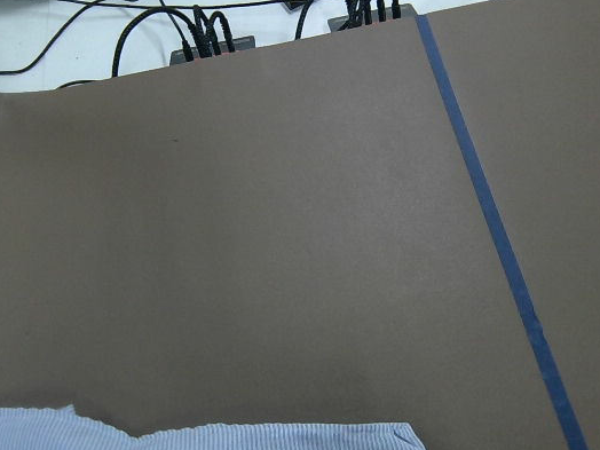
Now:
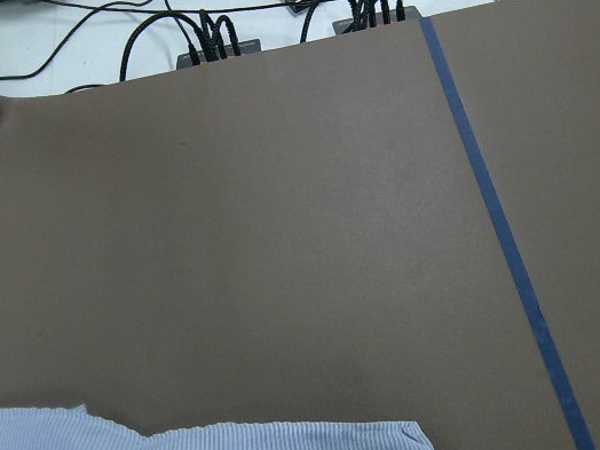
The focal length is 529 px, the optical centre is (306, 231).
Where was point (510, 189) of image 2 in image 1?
[504, 189]
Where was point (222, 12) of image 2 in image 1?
[216, 8]
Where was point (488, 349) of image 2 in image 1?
[481, 350]
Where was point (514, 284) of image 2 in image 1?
[508, 285]
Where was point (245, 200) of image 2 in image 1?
[238, 199]
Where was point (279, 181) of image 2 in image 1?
[272, 179]
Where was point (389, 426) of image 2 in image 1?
[381, 428]
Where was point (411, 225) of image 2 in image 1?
[405, 224]
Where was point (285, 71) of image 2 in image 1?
[279, 68]
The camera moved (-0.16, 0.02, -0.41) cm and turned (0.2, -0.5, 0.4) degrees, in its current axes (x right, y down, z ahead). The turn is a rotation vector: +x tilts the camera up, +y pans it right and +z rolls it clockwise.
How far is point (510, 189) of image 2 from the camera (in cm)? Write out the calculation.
Same point in image 1: (504, 189)
Lens distortion: small
Without the rotation = (504, 189) rotated by (-0.2, 0.5, -0.4) degrees = (509, 189)
Disparity in x = 509 - 510 = -1 px, too small to triangulate
Depth by eye ~ 37.2 cm
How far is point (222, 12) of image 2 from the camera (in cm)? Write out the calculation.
Same point in image 1: (216, 8)
Lens distortion: small
Without the rotation = (216, 8) rotated by (-0.2, 0.5, -0.4) degrees = (219, 11)
Disparity in x = 219 - 222 = -3 px, too small to triangulate
Depth by eye ~ 63.4 cm
